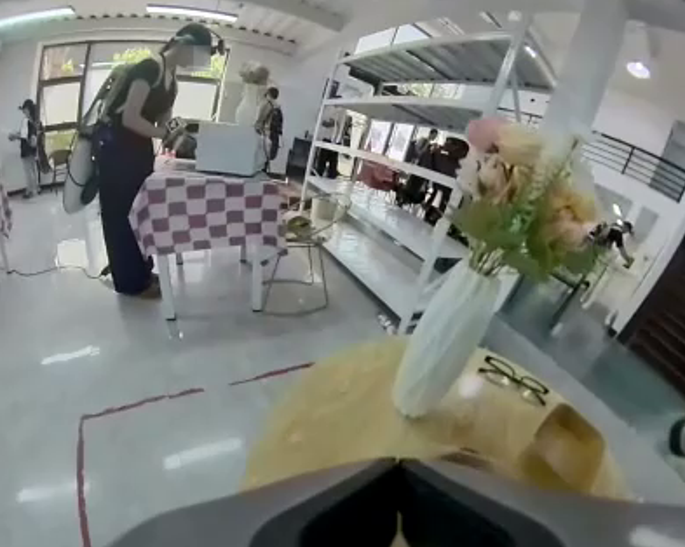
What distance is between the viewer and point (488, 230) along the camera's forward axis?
0.189 metres

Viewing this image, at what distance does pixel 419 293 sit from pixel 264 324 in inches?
36.50

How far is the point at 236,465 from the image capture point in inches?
30.69

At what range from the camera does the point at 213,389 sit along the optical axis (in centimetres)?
105.9

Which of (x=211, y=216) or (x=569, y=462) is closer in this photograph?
(x=569, y=462)

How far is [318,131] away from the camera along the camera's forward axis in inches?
103.22

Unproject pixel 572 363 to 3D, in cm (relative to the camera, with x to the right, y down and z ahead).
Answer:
(160.7, 57.3, 132.9)

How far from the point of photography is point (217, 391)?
3.454ft

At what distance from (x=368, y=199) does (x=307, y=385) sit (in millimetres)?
2264

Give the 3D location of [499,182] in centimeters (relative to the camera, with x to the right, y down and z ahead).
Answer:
(11.8, -7.6, 18.1)

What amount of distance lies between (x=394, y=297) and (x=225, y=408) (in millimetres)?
1259

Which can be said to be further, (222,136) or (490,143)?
(222,136)

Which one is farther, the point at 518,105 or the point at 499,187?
the point at 518,105

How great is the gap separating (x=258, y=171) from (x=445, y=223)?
107.1 centimetres

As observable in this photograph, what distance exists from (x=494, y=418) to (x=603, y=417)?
1.566 m

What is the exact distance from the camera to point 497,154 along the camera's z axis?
174 mm

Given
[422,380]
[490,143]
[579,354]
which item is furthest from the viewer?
[579,354]

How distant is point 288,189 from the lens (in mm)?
4423

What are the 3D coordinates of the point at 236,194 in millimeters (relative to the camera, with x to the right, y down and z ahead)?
(-510, -387, 1264)

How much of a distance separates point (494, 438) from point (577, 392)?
155.9 centimetres

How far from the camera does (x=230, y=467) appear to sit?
770mm

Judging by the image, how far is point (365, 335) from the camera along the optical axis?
1.596 m

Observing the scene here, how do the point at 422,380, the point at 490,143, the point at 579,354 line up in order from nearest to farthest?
the point at 490,143
the point at 422,380
the point at 579,354
